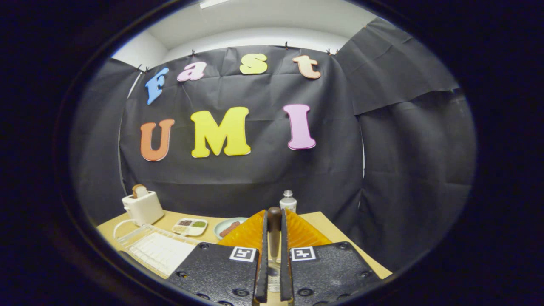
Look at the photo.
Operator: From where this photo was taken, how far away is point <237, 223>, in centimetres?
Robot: I'd estimate 52.8 centimetres.
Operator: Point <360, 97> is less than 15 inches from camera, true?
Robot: no
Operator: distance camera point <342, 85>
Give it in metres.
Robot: Estimated at 0.814 metres.
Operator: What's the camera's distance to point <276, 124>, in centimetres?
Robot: Looks like 77.8 centimetres.
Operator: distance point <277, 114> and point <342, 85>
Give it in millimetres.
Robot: Close to 599 millimetres.
